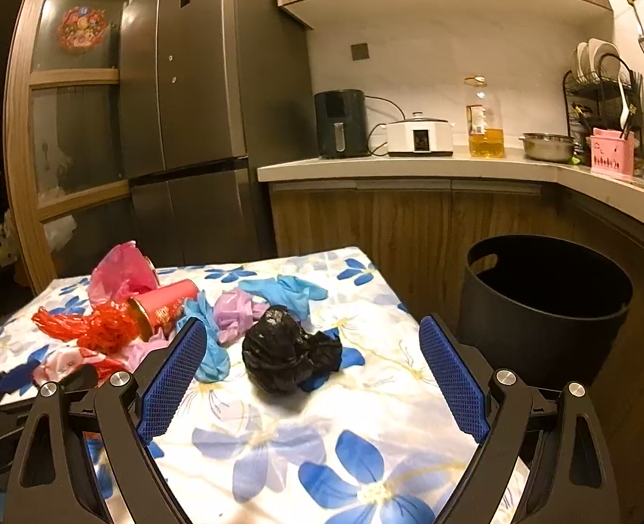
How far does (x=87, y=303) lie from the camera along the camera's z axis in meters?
0.375

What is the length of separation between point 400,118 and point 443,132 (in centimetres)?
32.7

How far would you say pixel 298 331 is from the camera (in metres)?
0.211

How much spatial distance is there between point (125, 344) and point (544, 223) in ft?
3.270

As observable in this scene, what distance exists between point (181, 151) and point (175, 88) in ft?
0.813

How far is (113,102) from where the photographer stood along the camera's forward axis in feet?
3.243

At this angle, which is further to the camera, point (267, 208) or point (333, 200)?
point (267, 208)

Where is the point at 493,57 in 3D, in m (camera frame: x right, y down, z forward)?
(0.810, -0.918, 0.892)

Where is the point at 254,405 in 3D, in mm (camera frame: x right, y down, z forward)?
(-55, 120, 215)

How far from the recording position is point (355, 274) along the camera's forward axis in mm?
467

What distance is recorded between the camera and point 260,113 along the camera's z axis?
0.914 meters

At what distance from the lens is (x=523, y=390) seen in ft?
0.212

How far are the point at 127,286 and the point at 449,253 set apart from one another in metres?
0.822

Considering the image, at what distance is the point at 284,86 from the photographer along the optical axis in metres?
1.035

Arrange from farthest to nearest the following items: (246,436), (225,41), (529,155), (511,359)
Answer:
1. (529,155)
2. (225,41)
3. (511,359)
4. (246,436)

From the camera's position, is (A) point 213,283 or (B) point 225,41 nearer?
(A) point 213,283

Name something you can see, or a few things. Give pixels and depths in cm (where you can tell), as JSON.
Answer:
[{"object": "black bin", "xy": [548, 306]}, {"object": "wooden counter", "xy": [411, 169], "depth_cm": 76.2}, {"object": "black bag", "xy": [288, 358], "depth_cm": 20.2}, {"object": "grey fridge", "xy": [203, 122], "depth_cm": 81.1}]

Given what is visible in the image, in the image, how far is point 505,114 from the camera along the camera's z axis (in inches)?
38.90
